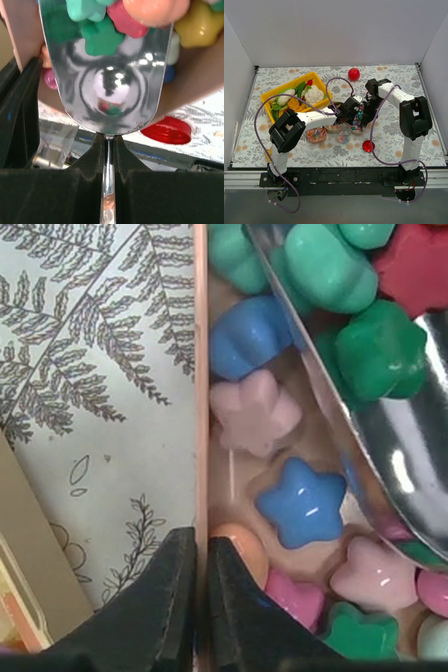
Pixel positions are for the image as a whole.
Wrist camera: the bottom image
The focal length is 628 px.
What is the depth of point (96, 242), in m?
0.162
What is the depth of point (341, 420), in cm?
13.3
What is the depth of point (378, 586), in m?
0.154
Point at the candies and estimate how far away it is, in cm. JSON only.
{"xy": [380, 349], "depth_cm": 13.5}
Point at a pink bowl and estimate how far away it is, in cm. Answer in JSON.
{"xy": [202, 325], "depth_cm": 13.2}
